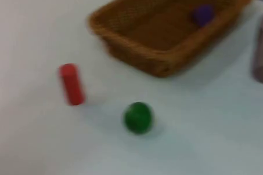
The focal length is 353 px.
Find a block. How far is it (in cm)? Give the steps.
Location: (204, 13)
Edges: (192, 20), (213, 10)
Size in pixels = sqrt((213 - 192)^2 + (20 - 10)^2) = 23 px
Actual size: about 4.3 cm
Distance from the camera = focal length * actual size / size in pixels = 353 * 4.3 / 23 = 66.0 cm
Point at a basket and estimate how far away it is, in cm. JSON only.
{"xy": [154, 55], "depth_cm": 54.4}
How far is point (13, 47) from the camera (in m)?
0.662
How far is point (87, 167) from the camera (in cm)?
48.0
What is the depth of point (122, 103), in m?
0.561
